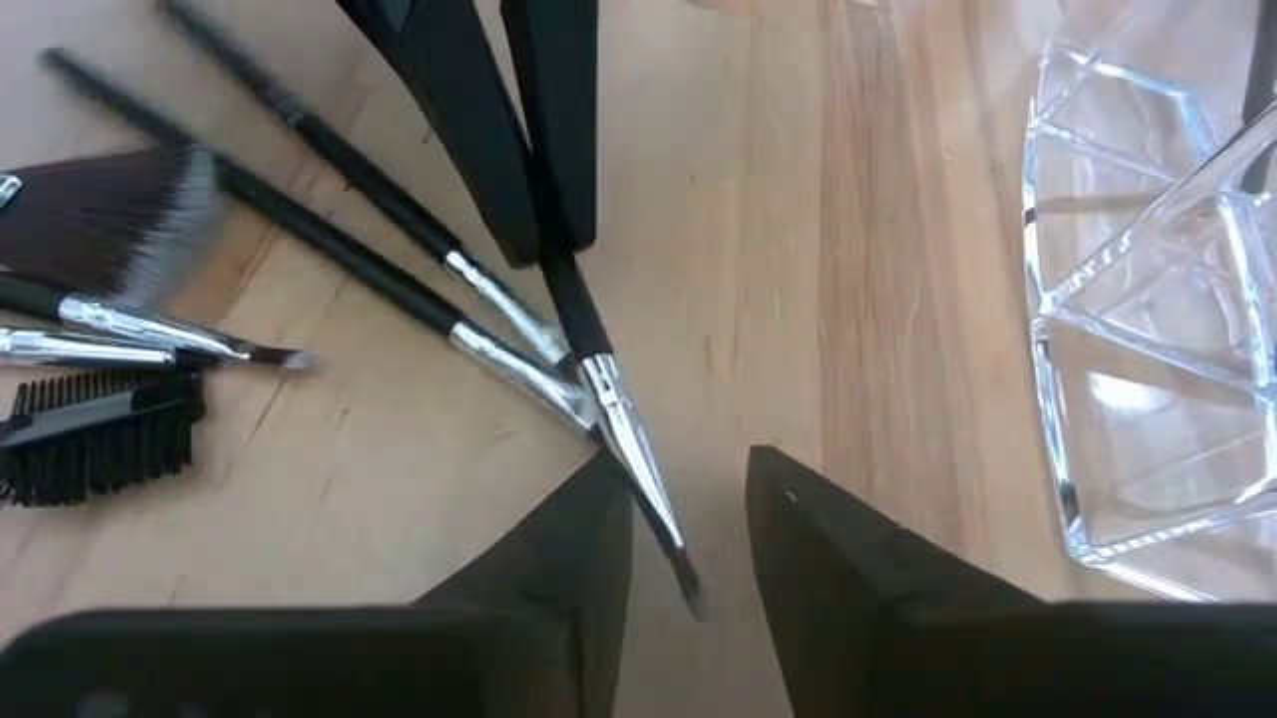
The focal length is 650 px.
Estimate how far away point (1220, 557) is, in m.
0.12
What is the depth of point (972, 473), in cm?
12.3
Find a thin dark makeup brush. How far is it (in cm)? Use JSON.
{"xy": [210, 38], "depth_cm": 13.3}
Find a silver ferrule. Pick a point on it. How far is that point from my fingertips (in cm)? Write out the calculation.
Where the fingertips would meet: at (696, 473), depth ≈ 10.9 cm
Silver ferrule: at (551, 389), depth ≈ 11.0 cm
Forward = object depth - fingertip depth = 11.0 - 10.9 = 0.1 cm
Right of the fingertips ≈ -2.4 cm
Down from the fingertips ≈ -1.4 cm
Total distance = √(forward² + right² + down²) = √(0.1² + (-2.4)² + (-1.4)²) = 2.8 cm
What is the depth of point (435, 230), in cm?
12.0
